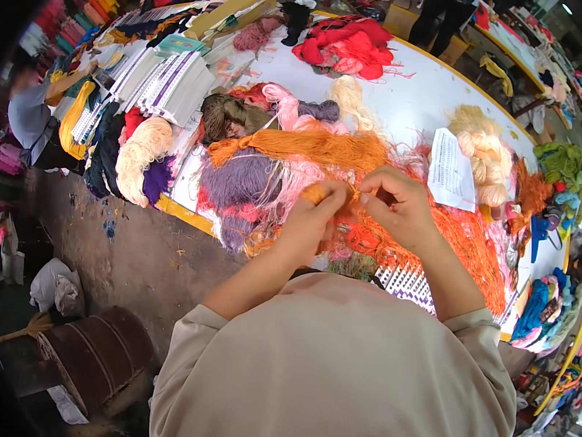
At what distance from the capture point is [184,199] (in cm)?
74.2

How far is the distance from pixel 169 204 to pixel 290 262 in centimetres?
63.3

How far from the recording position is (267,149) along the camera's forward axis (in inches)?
22.98

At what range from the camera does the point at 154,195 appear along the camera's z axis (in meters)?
0.721

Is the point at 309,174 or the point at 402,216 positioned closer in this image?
the point at 402,216

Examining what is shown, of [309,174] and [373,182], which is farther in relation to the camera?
[309,174]

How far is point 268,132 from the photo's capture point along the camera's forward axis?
1.893 feet

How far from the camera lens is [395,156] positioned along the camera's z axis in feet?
2.347

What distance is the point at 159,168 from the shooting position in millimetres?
725

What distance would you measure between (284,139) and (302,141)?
0.054m

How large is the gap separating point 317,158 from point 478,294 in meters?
0.547

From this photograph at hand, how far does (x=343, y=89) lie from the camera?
2.397 feet

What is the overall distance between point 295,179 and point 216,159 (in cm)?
25.0

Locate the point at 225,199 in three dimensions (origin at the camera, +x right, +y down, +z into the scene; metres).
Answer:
(-0.191, -0.055, 0.632)

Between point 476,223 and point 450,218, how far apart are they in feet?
0.484

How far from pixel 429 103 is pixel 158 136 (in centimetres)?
109.9

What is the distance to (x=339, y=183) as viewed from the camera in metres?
0.307

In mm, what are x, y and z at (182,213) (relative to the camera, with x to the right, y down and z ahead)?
(-394, -20, 741)

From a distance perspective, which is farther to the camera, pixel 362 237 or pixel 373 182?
pixel 362 237

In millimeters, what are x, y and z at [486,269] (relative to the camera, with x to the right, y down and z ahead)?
(785, 209, 630)

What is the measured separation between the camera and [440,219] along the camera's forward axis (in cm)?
63.5
